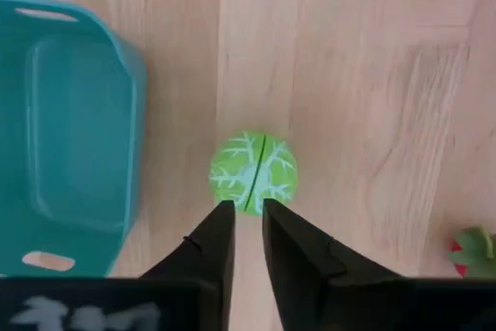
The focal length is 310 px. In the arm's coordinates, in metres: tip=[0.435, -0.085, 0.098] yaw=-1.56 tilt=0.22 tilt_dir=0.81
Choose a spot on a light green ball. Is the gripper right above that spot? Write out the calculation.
Light green ball: at (254, 171)
Spot straight below the gripper: (254, 170)
Gap right in the picture ≈ 0.000 m
Gap up in the picture ≈ 0.000 m
Picture right, in the arm's axes = (cos(yaw), sin(yaw)) = (cos(-1.56), sin(-1.56)) = (0.011, -1.000)
Picture up, in the arm's axes = (-sin(yaw), cos(yaw)) = (1.000, 0.011)
Move = gap right * picture right + gap up * picture up = 0.000 * (0.011, -1.000) + 0.000 * (1.000, 0.011) = (0.000, 0.000) m
New position = tip + move = (0.435, -0.085) + (0.000, 0.000) = (0.435, -0.085) m
Distance to move = sqrt(0.000^2 + 0.000^2) = 0.000 m
Lined up (within 0.02 m)? 0.000 < 0.02, so yes
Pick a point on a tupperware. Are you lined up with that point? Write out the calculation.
Tupperware: at (33, 128)
Spot straight below the gripper: (254, 170)
Gap right in the picture ≈ -0.157 m
Gap up in the picture ≈ 0.016 m
Picture right, in the arm's axes = (cos(yaw), sin(yaw)) = (cos(-1.56), sin(-1.56)) = (0.011, -1.000)
Picture up, in the arm's axes = (-sin(yaw), cos(yaw)) = (1.000, 0.011)
Move = gap right * picture right + gap up * picture up = -0.157 * (0.011, -1.000) + 0.016 * (1.000, 0.011) = (0.014, 0.157) m
New position = tip + move = (0.435, -0.085) + (0.014, 0.157) = (0.449, 0.072) m
Distance to move = sqrt(0.014^2 + 0.157^2) = 0.158 m
Lined up (within 0.02 m)? 0.158 >= 0.02, so no
